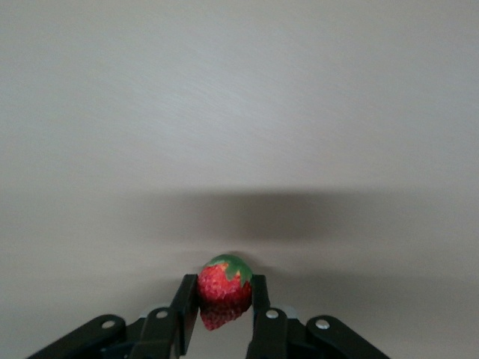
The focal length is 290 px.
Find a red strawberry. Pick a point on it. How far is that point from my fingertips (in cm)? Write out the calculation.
Where the fingertips would meet: at (223, 292), depth ≈ 16.4 cm
Red strawberry: at (225, 277), depth ≈ 14.3 cm
Forward = object depth - fingertip depth = 14.3 - 16.4 = -2.1 cm
Right of the fingertips ≈ 0.2 cm
Down from the fingertips ≈ -1.6 cm
Total distance = sqrt(forward^2 + right^2 + down^2) = sqrt((-2.1)^2 + 0.2^2 + (-1.6)^2) = 2.6 cm
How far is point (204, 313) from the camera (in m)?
0.144
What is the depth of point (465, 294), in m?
0.170
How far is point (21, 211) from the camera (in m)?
0.173
